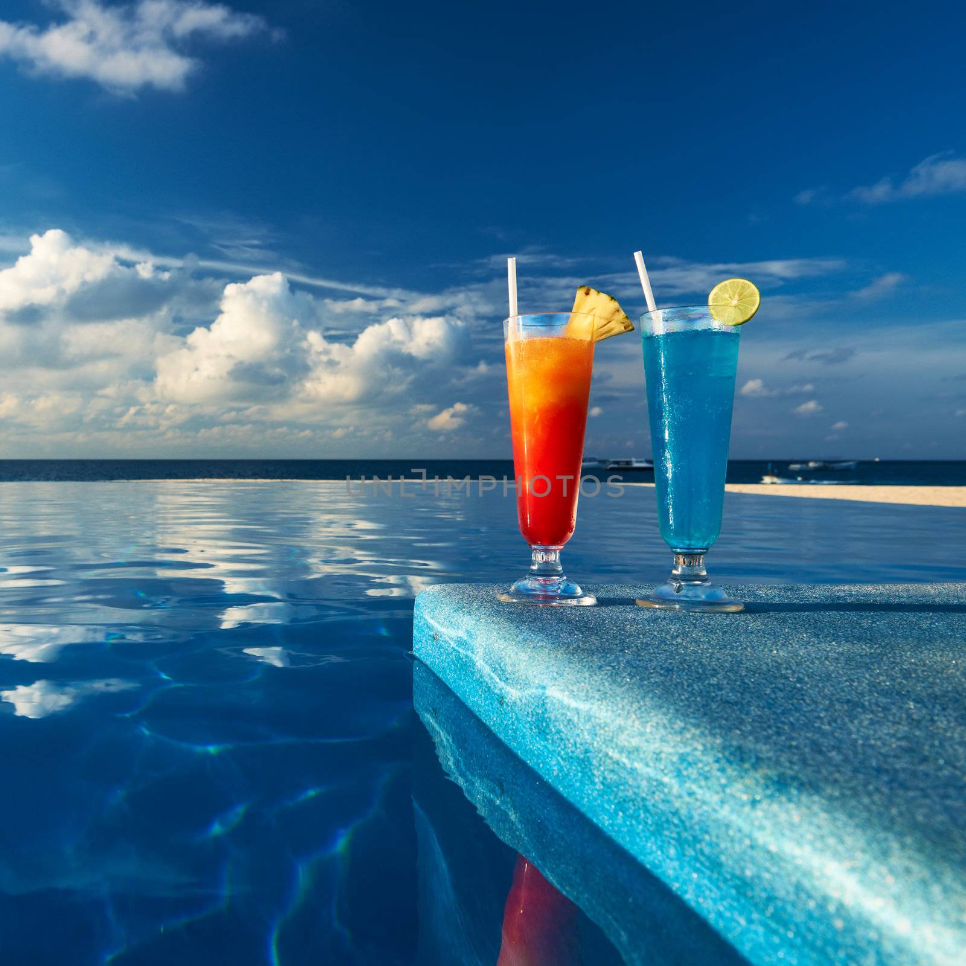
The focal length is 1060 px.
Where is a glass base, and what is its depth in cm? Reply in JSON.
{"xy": [690, 589], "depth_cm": 72.4}
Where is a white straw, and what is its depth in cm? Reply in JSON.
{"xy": [645, 282], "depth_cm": 74.4}
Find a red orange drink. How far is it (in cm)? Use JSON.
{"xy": [547, 442], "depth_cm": 73.2}
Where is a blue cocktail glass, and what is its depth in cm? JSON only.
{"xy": [690, 444], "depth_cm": 70.2}
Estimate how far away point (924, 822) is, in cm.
41.7
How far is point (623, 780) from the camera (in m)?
0.511
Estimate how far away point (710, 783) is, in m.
0.465
